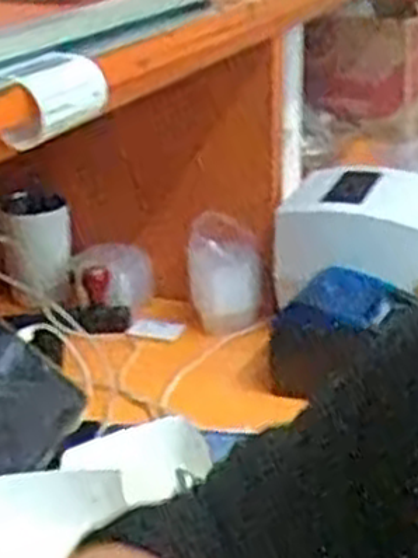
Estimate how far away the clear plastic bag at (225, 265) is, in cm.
118.5
